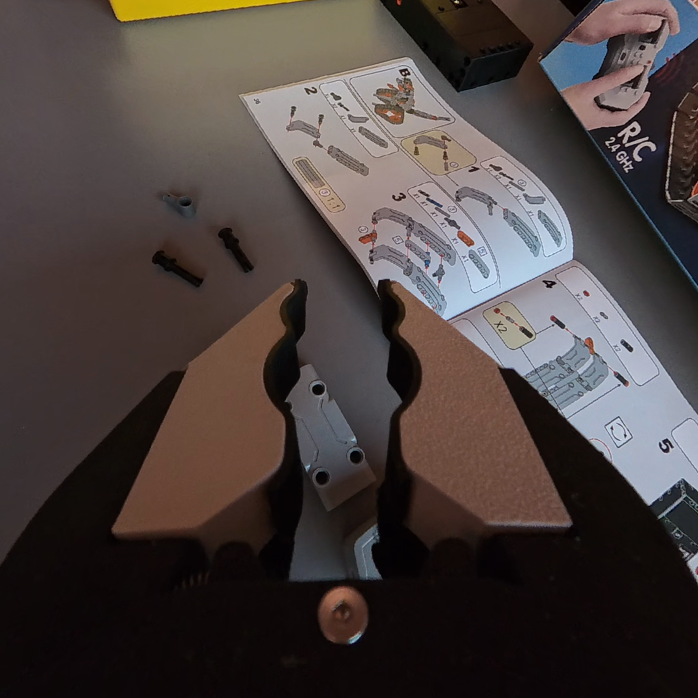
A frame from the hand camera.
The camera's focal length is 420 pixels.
**Question:** The surface at (205, 648) vs the surface at (330, 436): is the first one nearer the camera? Yes or no?
**Answer:** yes

**Question:** how far apart the surface at (659, 86) and the surface at (618, 415)
Give it in cm. A rough figure will do. Don't use digits.
**Answer:** eighteen centimetres

**Question:** Can you tell how far the surface at (548, 334) is from the camera, in cm? A rough figure will do. Don't use digits.
**Answer:** twenty-one centimetres

**Question:** Give me the range from the camera to the surface at (380, 242). Give it in cm. A rough figure will do. Don't use digits.
**Answer:** twenty-one centimetres

**Question:** Give me the range from the camera to the surface at (618, 415). Give it in cm. A rough figure will do. Don't use digits.
**Answer:** twenty-one centimetres

**Question:** From this vantage point, how far off is the surface at (224, 145), in cm? A rough figure will do. Don't use digits.
**Answer:** twenty-three centimetres

**Question:** What's the range from the camera to the surface at (659, 86), in cm? A rough figure will do. Don't use digits.
**Answer:** twenty-two centimetres

